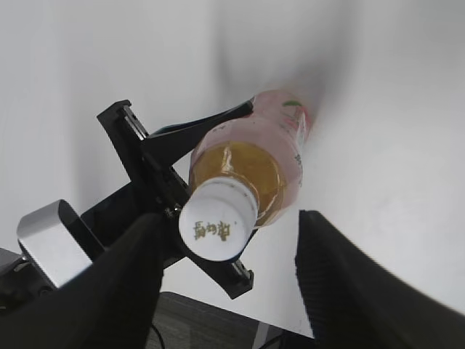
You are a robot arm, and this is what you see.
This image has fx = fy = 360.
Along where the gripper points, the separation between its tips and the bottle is 51 mm.
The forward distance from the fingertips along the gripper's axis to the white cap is 22 mm.
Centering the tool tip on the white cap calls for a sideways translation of 4 mm left.
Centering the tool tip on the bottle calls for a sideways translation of 8 mm right.
